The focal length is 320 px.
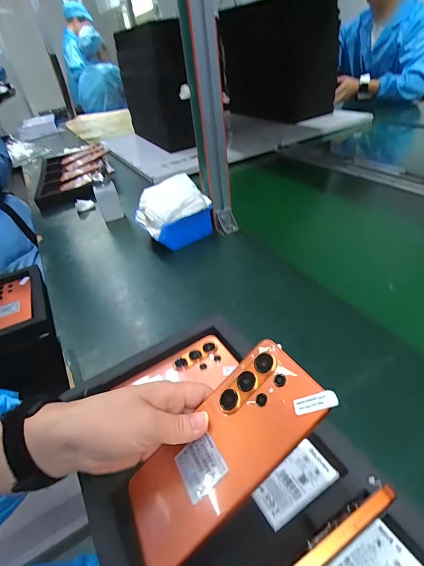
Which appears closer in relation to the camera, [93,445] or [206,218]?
[93,445]

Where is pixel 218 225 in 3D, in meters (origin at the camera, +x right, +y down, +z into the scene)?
(0.014, -0.123, 0.689)

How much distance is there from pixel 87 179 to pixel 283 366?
38.27 inches

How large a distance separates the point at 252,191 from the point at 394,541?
1186mm

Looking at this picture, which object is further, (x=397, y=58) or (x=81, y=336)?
(x=397, y=58)

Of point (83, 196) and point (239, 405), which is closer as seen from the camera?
point (239, 405)

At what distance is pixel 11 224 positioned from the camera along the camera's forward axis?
1.07 meters

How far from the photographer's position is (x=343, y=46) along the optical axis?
5.289 ft

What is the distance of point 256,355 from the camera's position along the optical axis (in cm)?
26.6

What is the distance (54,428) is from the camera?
0.777 feet

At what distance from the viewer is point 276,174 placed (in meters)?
1.25

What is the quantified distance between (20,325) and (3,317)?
0.256 ft

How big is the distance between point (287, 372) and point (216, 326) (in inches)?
7.24

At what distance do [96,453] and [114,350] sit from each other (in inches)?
9.42

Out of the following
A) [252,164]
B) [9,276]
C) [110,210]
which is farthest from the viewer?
[252,164]

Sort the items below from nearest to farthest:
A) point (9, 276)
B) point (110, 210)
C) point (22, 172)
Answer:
point (9, 276) → point (110, 210) → point (22, 172)

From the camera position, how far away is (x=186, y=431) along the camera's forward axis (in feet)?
0.82

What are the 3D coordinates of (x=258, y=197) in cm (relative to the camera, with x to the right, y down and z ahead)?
(19.0, -35.2, 133.2)

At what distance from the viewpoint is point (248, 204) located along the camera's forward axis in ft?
4.40

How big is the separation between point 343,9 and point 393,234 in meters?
1.16

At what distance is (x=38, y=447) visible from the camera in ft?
0.79

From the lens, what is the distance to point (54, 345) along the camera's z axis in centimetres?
58.1

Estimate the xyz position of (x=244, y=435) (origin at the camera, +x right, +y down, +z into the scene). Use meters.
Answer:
(0.024, 0.110, 0.234)
